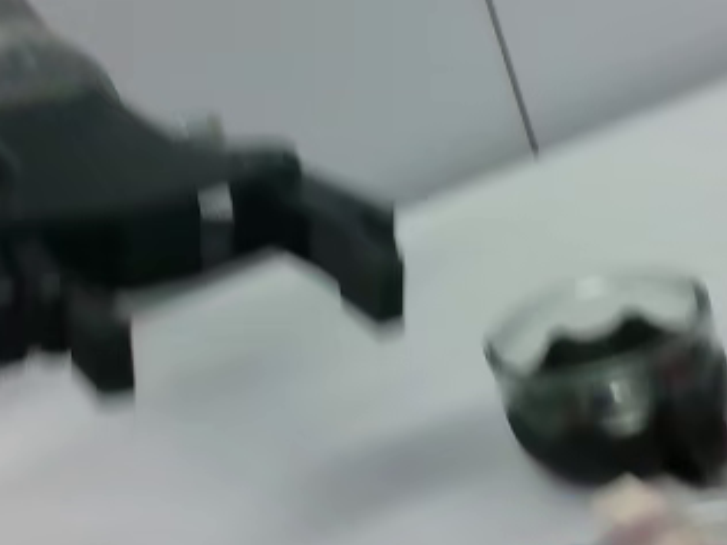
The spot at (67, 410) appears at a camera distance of 27in.
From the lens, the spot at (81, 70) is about 18in away.
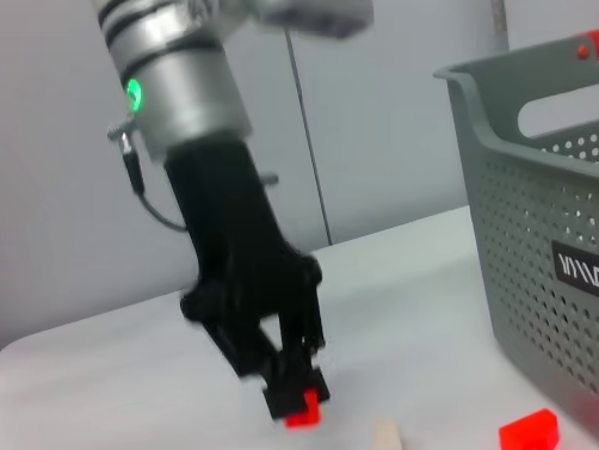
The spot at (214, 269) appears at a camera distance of 15in.
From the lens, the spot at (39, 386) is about 24in away.
